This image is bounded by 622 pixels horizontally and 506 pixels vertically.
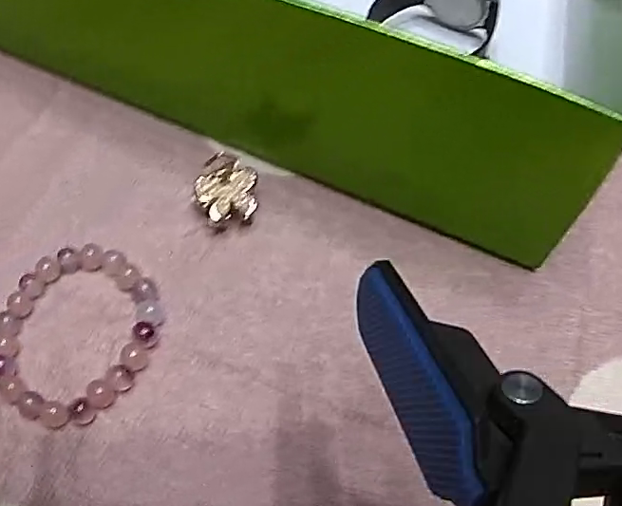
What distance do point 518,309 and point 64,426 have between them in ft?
0.481

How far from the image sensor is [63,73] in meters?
0.219

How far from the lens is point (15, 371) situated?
159 mm

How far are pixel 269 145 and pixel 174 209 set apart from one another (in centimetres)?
4.0

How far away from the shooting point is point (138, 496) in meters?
0.148

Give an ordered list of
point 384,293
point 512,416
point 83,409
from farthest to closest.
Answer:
point 83,409 > point 384,293 > point 512,416

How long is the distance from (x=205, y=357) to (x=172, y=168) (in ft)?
0.242

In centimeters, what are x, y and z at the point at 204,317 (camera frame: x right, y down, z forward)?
(-3.2, 2.0, 17.9)

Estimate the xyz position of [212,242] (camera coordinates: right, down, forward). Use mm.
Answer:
(-33, -3, 192)

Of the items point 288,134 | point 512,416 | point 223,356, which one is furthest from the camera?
point 288,134

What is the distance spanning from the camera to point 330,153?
0.194m

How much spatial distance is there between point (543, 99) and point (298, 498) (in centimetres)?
12.3

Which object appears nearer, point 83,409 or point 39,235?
point 83,409

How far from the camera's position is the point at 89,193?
7.70 inches

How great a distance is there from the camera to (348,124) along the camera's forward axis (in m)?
0.179

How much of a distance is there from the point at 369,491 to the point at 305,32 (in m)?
0.130

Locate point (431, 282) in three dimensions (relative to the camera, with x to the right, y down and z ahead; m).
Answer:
(0.040, 0.011, 0.194)

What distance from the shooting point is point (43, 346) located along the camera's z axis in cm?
16.5

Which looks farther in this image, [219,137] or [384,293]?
[219,137]

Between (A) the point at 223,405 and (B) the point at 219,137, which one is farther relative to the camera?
(B) the point at 219,137

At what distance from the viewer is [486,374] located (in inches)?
3.62

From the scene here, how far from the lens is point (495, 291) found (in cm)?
19.5

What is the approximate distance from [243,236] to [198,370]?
49 millimetres
